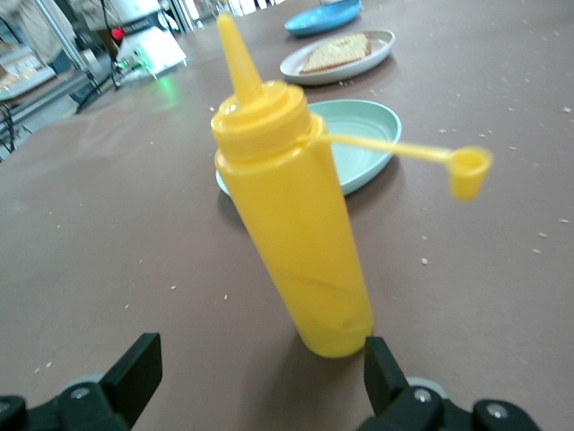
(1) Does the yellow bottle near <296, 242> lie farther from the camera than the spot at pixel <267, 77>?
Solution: no
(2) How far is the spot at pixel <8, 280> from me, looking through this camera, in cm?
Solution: 38.2
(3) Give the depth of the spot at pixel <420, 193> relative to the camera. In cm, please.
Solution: 29.4
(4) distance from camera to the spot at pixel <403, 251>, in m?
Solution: 0.251
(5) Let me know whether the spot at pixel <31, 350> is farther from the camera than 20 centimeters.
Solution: yes
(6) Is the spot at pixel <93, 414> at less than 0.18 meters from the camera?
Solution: yes
